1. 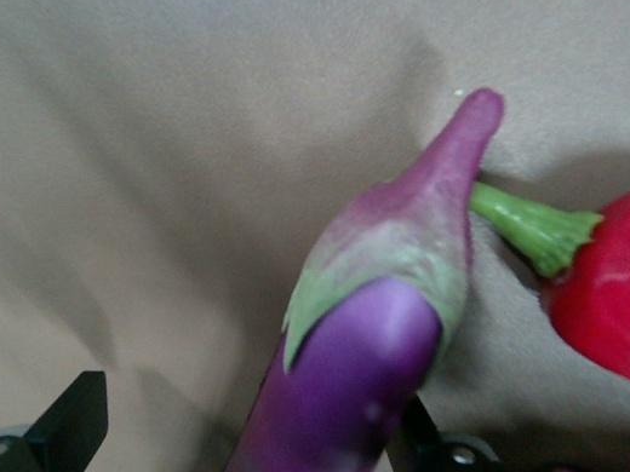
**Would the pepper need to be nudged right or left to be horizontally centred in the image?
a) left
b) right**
a)

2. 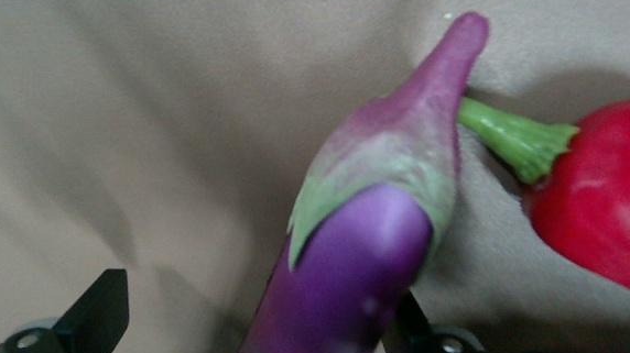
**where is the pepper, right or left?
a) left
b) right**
b)

